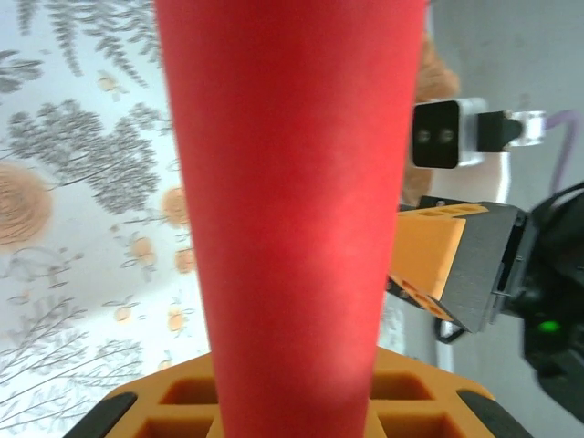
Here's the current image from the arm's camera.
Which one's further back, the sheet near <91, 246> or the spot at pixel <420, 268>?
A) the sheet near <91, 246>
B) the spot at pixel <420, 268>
A

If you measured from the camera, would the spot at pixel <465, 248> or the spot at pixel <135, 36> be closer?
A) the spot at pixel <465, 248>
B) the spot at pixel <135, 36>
A

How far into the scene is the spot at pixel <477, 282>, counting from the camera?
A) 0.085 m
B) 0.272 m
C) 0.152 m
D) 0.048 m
C

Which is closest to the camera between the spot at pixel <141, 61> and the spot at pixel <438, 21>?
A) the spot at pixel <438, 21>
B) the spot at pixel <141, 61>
B

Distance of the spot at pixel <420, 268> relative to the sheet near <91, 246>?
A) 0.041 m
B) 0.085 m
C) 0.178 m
C

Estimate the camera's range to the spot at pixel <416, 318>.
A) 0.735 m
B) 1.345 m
A

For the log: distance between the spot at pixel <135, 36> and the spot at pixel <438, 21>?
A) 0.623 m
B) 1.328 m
A

